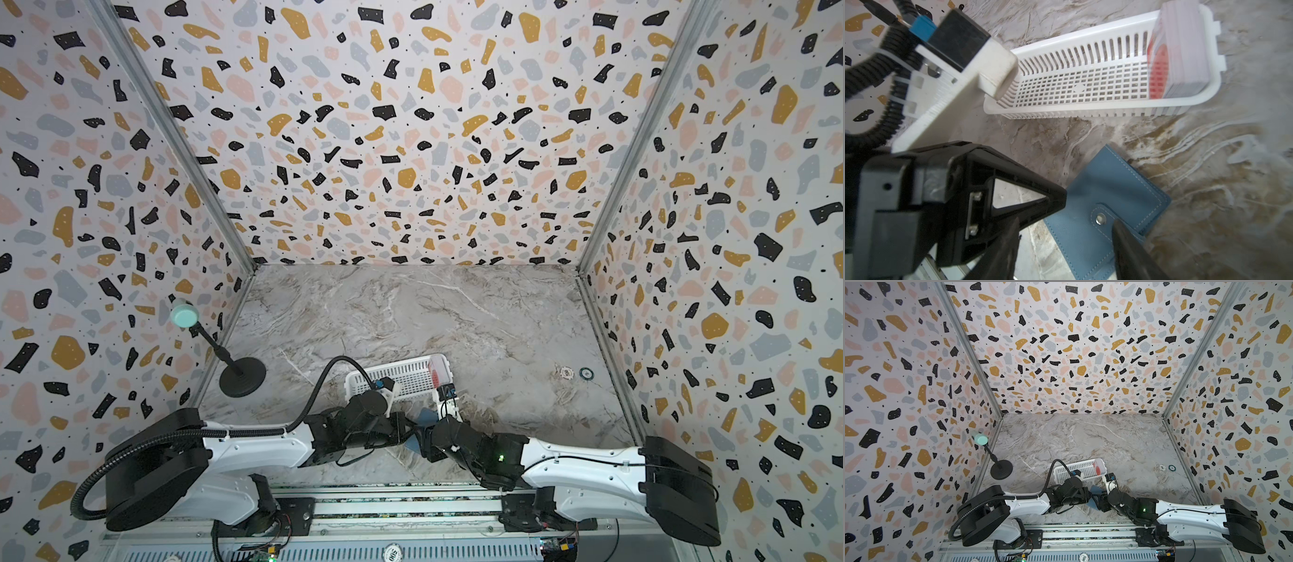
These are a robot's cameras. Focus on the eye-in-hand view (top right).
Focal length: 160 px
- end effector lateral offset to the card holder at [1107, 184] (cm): right by 4
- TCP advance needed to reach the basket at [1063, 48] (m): 0.19
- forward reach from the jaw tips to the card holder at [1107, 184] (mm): 58
